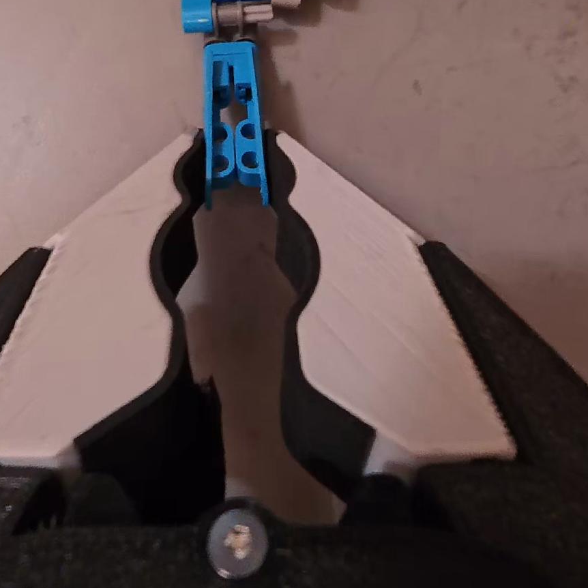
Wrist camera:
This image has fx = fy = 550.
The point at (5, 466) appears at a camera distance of 64 mm.
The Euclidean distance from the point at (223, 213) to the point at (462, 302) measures 83 mm.
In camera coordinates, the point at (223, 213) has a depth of 152 mm.
